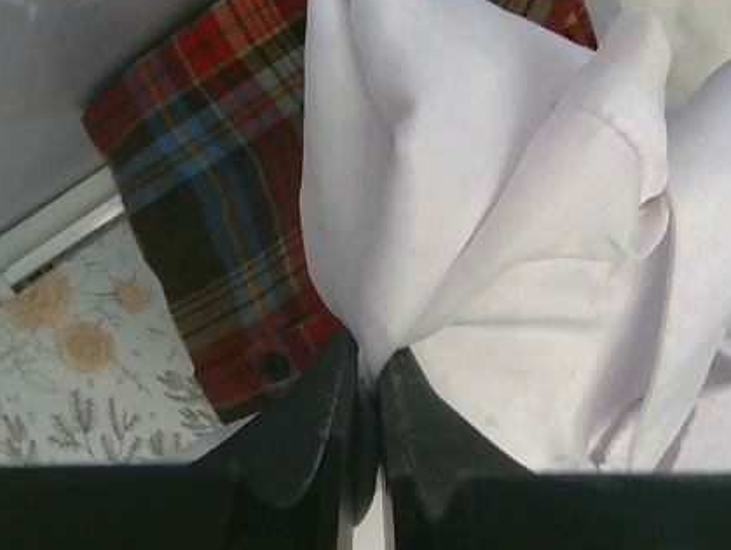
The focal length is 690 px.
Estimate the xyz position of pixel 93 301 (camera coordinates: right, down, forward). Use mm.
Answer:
(-146, 14, 369)

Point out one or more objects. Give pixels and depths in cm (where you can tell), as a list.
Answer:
- white shirt (527, 241)
- plaid shirt (204, 173): 28.0 cm

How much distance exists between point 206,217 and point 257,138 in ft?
0.129

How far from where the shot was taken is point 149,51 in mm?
278

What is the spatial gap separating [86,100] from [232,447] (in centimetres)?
24.7

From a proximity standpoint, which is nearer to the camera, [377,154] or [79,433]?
[377,154]

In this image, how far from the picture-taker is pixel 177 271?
0.969 feet

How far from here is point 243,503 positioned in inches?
1.60

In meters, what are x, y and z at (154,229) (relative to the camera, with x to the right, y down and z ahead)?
(-0.091, -0.020, 0.295)

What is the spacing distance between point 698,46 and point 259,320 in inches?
8.51

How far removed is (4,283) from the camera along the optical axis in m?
0.378

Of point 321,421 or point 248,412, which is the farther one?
point 248,412

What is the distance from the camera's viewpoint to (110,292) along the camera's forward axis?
369 mm

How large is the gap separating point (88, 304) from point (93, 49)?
0.166m

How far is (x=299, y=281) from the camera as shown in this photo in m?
0.269

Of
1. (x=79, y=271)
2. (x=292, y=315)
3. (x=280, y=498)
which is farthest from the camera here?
(x=79, y=271)

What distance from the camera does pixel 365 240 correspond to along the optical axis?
0.152 m

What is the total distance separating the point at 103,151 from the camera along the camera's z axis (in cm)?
29.8
